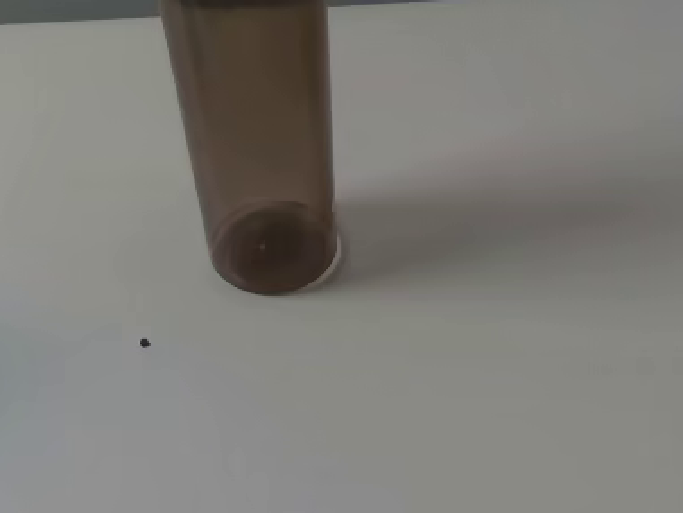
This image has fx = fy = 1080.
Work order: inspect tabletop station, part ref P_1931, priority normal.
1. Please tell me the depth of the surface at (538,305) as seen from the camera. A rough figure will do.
480 mm
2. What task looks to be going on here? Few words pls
Unclear, maybe approaching the container to grasp it
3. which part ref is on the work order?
The part ref is P_1931.
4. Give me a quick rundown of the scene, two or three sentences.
A see-through brown cylindrical container stands on a plain whitish surface, with its top cut off by the frame. A soft shadow stretches to its right, and a tiny dark speck sits on the surface to its lower left. The lighting is dim and nothing else is on the surface.
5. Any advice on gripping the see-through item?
Close gently around its sides and keep it upright, since it's tall and could tip or slip.
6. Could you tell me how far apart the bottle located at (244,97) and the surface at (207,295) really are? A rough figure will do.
119 mm
